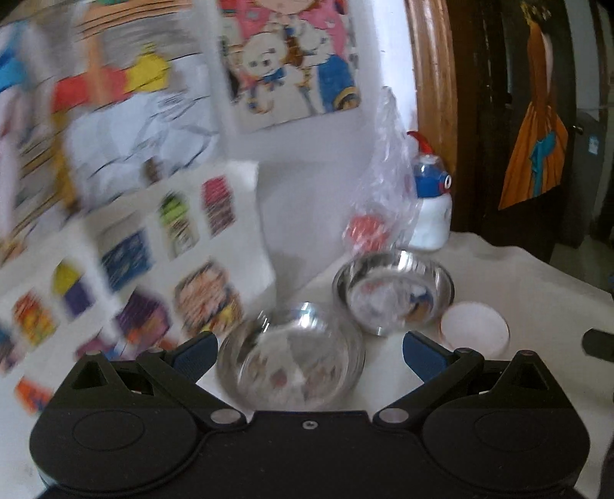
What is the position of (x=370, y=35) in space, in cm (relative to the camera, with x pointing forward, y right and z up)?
(38.1, 10.9, 40.8)

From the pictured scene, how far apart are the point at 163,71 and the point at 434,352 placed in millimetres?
296

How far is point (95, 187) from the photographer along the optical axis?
0.188 meters

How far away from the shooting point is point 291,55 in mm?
291

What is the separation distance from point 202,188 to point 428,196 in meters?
0.322

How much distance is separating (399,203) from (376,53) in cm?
29.7

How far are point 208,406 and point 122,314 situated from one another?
240mm

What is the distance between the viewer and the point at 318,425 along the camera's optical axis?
56 millimetres

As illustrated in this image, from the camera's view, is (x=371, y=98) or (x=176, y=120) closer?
(x=176, y=120)

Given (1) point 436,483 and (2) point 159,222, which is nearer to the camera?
(1) point 436,483

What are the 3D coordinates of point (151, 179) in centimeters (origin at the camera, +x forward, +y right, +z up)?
(22.8, -14.6, 7.8)

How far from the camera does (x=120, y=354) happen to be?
0.798ft

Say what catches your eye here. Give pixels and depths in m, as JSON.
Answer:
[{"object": "shiny round steel bowl", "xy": [290, 365], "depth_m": 0.311}, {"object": "wider steel dish", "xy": [393, 292], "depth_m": 0.393}, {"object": "white cloth table", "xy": [537, 307], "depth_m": 0.311}, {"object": "small white saucer", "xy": [475, 328], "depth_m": 0.296}]

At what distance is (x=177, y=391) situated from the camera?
0.213 feet

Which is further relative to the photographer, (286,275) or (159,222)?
(286,275)

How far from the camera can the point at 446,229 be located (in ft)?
1.438

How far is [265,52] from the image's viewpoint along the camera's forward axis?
0.265 m

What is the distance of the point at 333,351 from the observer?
0.310 m
